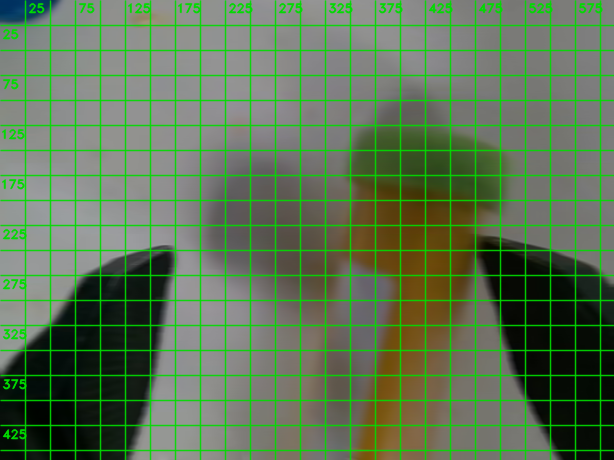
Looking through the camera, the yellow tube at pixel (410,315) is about 91 millimeters away.
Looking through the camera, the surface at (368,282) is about 91 millimeters away.
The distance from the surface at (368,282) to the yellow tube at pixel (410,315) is 11 millimeters.
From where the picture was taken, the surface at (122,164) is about 125 millimeters away.
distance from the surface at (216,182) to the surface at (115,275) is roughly 56 millimeters
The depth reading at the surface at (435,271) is 93 millimeters.
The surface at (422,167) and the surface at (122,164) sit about 86 millimeters from each other.
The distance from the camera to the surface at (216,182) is 124 millimeters.
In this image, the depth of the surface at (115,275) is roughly 72 millimeters.
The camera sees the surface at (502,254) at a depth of 93 millimeters.
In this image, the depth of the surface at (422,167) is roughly 88 millimeters.
